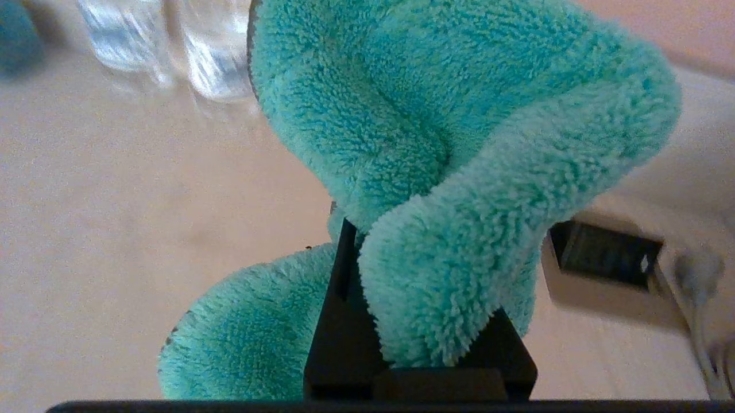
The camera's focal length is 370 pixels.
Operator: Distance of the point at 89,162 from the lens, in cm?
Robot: 31.7 cm
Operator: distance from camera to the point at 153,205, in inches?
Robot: 12.0 in
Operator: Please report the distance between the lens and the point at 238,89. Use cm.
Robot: 34.9 cm
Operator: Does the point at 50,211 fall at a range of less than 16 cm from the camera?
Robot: no
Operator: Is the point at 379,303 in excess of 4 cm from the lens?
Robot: yes
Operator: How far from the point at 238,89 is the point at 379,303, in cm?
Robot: 33.0 cm
